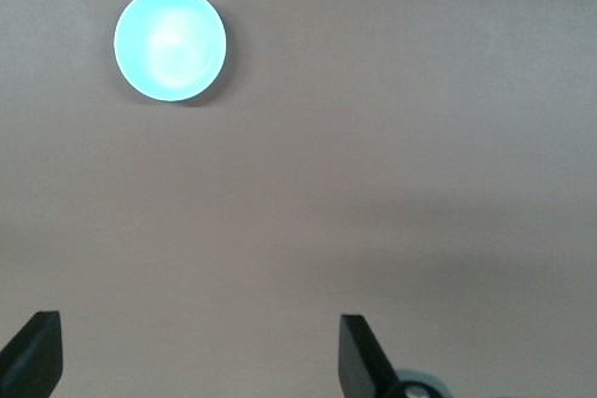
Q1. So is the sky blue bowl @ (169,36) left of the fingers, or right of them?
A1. Left.

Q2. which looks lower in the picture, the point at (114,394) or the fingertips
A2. The point at (114,394).

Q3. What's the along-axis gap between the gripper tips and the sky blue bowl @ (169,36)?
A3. 395 mm.

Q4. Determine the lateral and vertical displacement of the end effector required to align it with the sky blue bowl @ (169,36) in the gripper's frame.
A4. Left: 62 mm, then up: 149 mm.

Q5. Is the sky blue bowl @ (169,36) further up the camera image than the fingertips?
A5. Yes.

